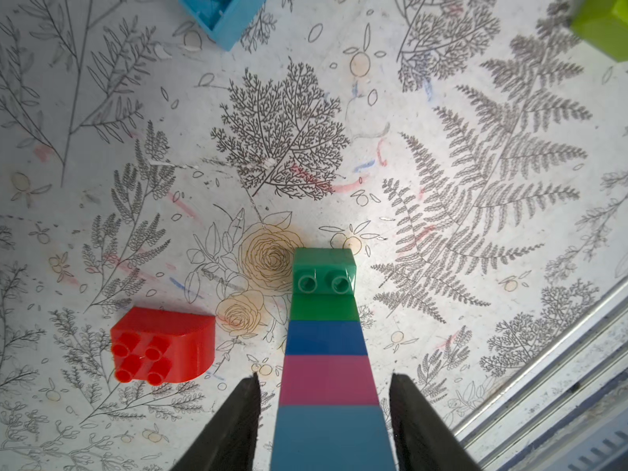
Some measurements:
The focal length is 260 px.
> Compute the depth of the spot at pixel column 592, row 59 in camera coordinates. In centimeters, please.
The spot at pixel column 592, row 59 sits about 11.7 cm away.
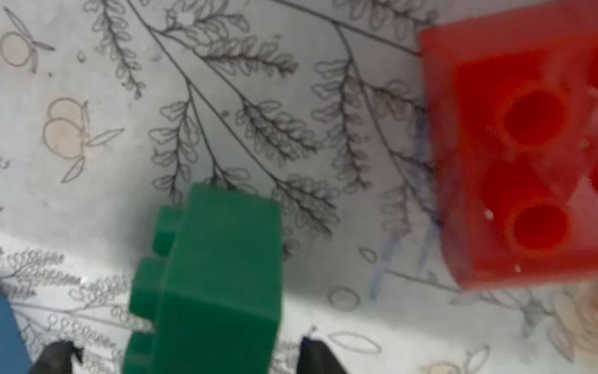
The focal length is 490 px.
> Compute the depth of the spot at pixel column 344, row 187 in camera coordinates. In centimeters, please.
The spot at pixel column 344, row 187 sits about 10.6 cm away.
